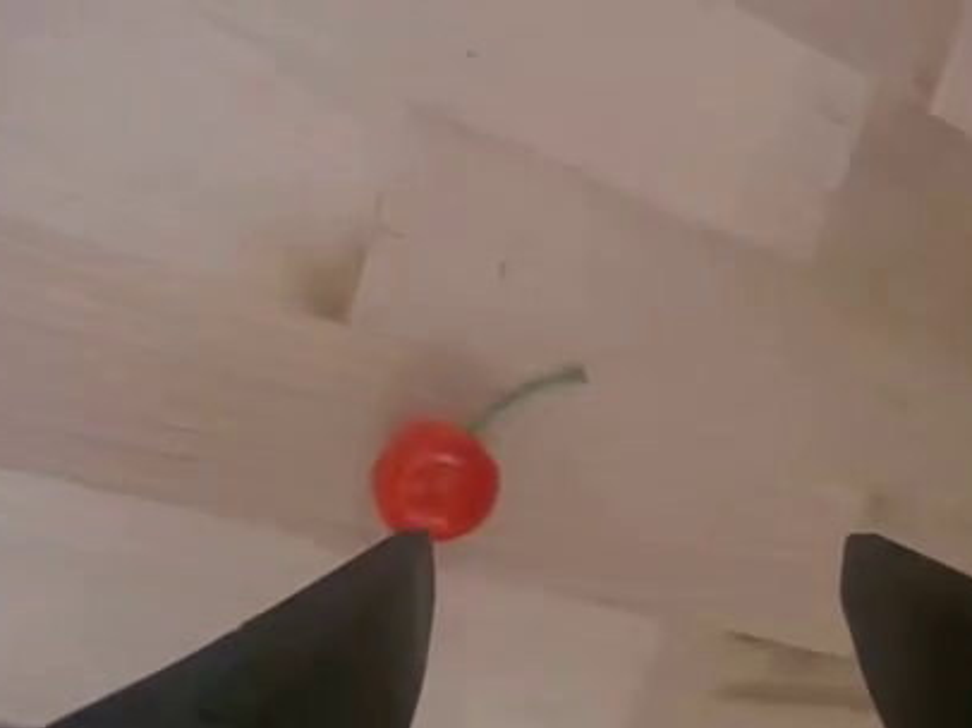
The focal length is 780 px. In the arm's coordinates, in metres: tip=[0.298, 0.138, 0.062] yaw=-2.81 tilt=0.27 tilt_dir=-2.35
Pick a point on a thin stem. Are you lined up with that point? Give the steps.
Thin stem: at (568, 374)
Where the gripper would land: (549, 434)
Offset right in the image ≈ 0.004 m
Offset up in the image ≈ 0.015 m
Image right, in the arm's axes = (cos(yaw), sin(yaw)) = (cos(-2.81), sin(-2.81)) = (-0.946, -0.326)
Image up, in the arm's axes = (-sin(yaw), cos(yaw)) = (0.326, -0.946)
Move = offset right · image right + offset up · image up = 0.004 · (-0.946, -0.326) + 0.015 · (0.326, -0.946) = (0.001, -0.015) m
Goal = tip + move = (0.298, 0.138) + (0.001, -0.015) = (0.299, 0.123) m
Distance to move = √(0.001² + (-0.015)²) = 0.015 m
Lined up (within 0.02 m)? 0.015 < 0.02, so yes
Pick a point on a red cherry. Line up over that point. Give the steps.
Red cherry: at (434, 468)
Where the gripper would land: (549, 434)
Offset right in the image ≈ -0.028 m
Offset up in the image ≈ -0.002 m
Image right, in the arm's axes = (cos(yaw), sin(yaw)) = (cos(-2.81), sin(-2.81)) = (-0.946, -0.326)
Image up, in the arm's axes = (-sin(yaw), cos(yaw)) = (0.326, -0.946)
Move = offset right · image right + offset up · image up = -0.028 · (-0.946, -0.326) + (-0.002) · (0.326, -0.946) = (0.026, 0.011) m
Goal = tip + move = (0.298, 0.138) + (0.026, 0.011) = (0.324, 0.149) m
Distance to move = √(0.026² + 0.011²) = 0.028 m
Lined up to begin with (within 0.02 m)? 0.028 ≥ 0.02, so no
